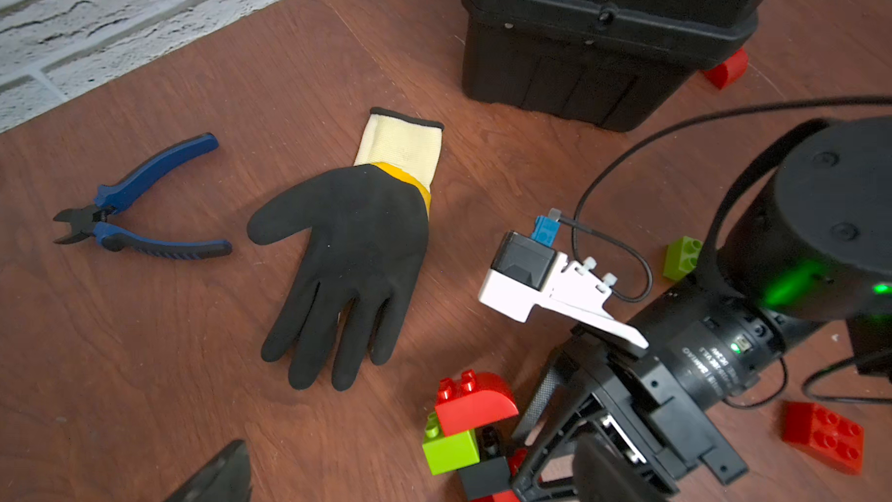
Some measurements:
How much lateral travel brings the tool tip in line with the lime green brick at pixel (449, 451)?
right: 2.1 centimetres
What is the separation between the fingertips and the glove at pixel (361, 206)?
approximately 22.4 centimetres
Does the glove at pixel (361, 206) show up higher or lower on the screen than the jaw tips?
higher
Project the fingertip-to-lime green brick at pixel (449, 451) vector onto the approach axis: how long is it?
approximately 6.7 centimetres
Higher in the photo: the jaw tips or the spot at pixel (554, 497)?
the jaw tips
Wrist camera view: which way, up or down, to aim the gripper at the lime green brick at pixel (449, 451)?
down
